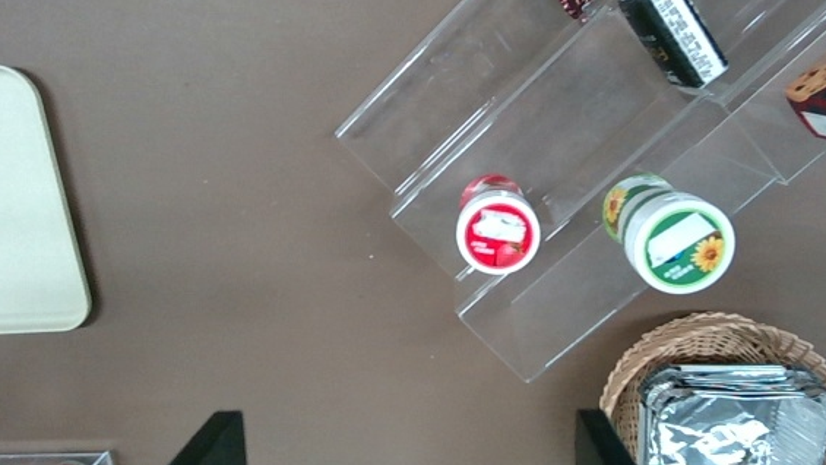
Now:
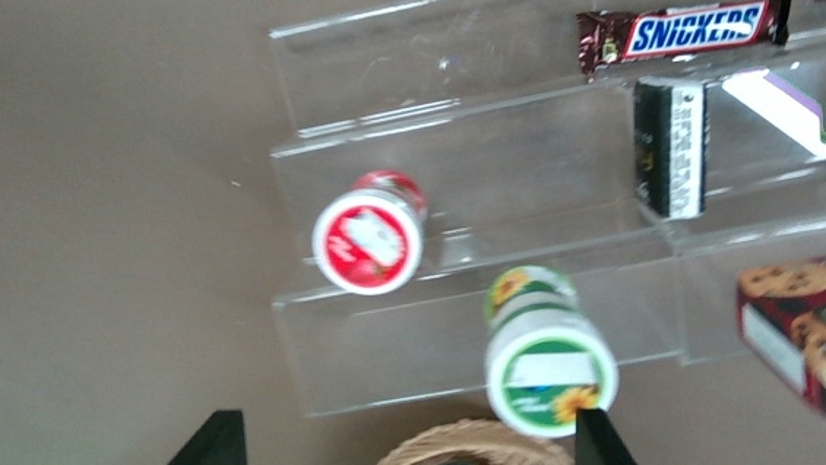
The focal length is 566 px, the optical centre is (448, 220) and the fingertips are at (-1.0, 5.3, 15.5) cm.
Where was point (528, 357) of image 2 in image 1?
[655, 239]
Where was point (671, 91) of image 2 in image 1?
out of view
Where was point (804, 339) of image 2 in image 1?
out of view
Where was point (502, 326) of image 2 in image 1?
[625, 232]
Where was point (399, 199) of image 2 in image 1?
[500, 191]
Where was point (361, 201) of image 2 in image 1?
[475, 207]
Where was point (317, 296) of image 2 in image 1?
[486, 290]
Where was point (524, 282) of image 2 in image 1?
[623, 195]
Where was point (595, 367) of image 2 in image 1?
[708, 218]
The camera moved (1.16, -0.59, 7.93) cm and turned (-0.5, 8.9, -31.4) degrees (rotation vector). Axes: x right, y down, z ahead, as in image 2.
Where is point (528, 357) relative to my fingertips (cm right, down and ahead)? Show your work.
Same point in image 1: (655, 239)
Lens distortion: small
Without the rotation = (655, 239) rotated by (0.5, -8.9, 31.4) degrees = (527, 312)
Disparity in y = 312 − 357 = -45 px
Pixels from centre = 312 − 220 = 92 px
Depth = (focal length × move down − pixels from centre × move ahead) / disparity = (566 × (-0.59) − 92 × 7.93) / (-45) = (-333.94 − 729.56) / (-45) = -1063.5 / (-45) = 23.6 cm
Right of the camera = (x − centre x) × depth / focal length = (528 − 448) × 23.6 / 566 = 3.3 cm
Down from the camera = (y − centre y) × depth / focal length = (357 − 220) × 23.6 / 566 = 5.7 cm
Offset = (right, down, depth) − fingertips = (3.3, 5.7, 23.6) − (-1.0, 5.3, 15.5) = (4.3, 0.4, 8.1) cm
Between the fingers? no
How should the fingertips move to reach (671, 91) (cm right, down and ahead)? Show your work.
Same point in image 1: out of view, so can't triangulate
Depth ≈ 29.5 cm
Right of the camera = (x − centre x) × depth / focal length = (671 − 448) × 29.5 / 566 = 11.6 cm
Down from the camera = (y − centre y) × depth / focal length = (91 − 220) × 29.5 / 566 = -6.7 cm
Offset = (right, down, depth) − fingertips = (11.6, -6.7, 29.5) − (-1.0, 5.3, 15.5) = (12.6, -12.0, 14.0) cm
Between the fingers? no
